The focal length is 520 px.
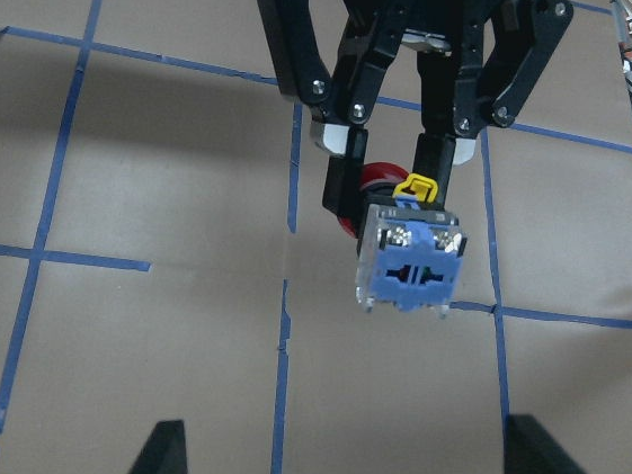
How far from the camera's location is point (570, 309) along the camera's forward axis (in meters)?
0.609

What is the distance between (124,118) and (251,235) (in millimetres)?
184

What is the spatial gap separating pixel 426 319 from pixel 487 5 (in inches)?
14.60

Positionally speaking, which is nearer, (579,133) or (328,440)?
(328,440)

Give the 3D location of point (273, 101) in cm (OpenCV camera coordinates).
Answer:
(-4.9, -15.5, 60.3)

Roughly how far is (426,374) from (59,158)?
0.431 meters

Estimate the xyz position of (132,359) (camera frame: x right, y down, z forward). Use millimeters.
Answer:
(-168, 112, 473)

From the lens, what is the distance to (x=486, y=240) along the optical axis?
2.007 feet

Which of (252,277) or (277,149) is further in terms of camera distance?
(277,149)

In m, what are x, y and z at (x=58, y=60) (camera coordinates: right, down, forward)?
(-0.276, -0.189, 0.554)

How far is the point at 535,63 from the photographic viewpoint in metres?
0.254

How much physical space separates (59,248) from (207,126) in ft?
0.652

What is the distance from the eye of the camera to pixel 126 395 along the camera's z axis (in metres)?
0.462

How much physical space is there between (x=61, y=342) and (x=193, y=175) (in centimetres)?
20.7

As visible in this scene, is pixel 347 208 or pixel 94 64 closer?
pixel 347 208

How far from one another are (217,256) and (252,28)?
0.953 feet

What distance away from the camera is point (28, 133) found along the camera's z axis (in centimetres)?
51.9

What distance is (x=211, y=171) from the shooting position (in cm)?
55.5

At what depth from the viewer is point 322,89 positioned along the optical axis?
23.1 centimetres

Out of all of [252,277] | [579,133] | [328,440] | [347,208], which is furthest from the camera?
[579,133]

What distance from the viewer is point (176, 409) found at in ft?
1.538

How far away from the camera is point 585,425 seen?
56.4 cm

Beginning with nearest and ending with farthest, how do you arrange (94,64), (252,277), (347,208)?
1. (347,208)
2. (252,277)
3. (94,64)
